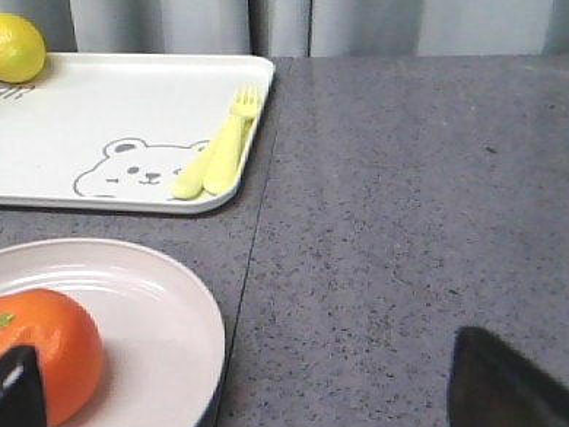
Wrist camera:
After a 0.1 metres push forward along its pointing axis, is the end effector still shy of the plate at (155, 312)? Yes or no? Yes
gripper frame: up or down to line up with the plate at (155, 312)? Down
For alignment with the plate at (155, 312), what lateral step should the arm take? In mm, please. Left by 53 millimetres
